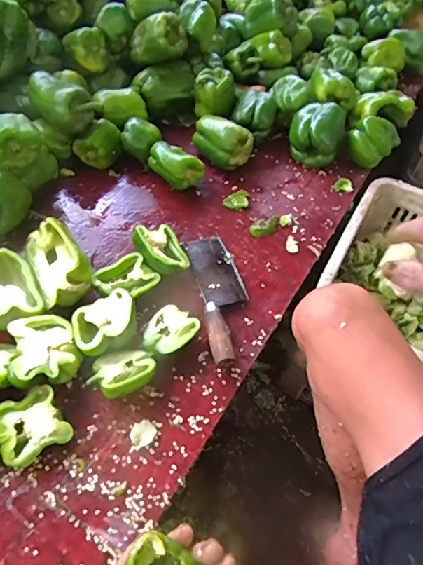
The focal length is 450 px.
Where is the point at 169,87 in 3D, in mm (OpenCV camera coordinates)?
(-78, -366, 838)

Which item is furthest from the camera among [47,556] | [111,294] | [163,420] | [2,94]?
[2,94]

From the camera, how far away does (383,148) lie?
0.828 meters

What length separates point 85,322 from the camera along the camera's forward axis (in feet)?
1.927

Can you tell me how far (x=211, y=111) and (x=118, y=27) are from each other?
22.0 centimetres

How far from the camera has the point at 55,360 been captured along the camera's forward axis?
1.725ft

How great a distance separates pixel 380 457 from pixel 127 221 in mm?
505

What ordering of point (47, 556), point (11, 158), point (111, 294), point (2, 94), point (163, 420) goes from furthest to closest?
point (2, 94) → point (11, 158) → point (111, 294) → point (163, 420) → point (47, 556)

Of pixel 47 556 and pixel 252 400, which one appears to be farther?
pixel 252 400

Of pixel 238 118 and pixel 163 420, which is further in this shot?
pixel 238 118

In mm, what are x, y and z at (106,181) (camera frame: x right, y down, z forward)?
(-184, -176, 781)

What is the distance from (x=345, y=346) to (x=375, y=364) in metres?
0.035

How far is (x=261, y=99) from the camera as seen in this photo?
0.817 m

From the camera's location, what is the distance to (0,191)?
0.655m

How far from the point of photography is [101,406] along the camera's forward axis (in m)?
0.549

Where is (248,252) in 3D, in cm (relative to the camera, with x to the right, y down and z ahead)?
(6.0, -4.8, 72.7)

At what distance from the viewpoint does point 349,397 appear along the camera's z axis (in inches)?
19.08

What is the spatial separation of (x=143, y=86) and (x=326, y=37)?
449 mm

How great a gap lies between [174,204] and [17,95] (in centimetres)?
33.5

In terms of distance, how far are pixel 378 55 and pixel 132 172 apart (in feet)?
2.029

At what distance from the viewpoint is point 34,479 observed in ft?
1.615

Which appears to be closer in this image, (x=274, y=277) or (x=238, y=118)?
(x=274, y=277)

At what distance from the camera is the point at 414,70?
0.997 m
